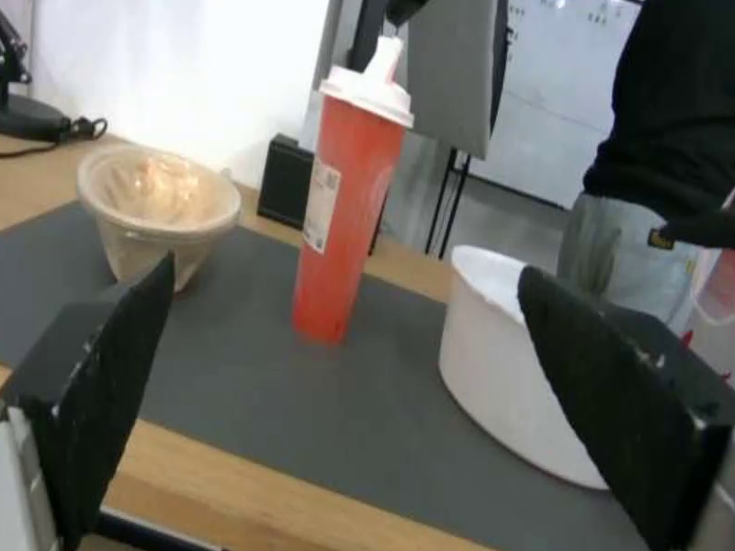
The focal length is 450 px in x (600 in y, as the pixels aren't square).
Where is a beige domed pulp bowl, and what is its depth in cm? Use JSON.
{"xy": [156, 203], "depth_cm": 49.2}
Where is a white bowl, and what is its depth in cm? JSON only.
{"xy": [493, 375], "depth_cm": 37.0}
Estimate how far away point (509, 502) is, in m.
0.320
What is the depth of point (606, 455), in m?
0.097
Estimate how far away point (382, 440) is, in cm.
33.6
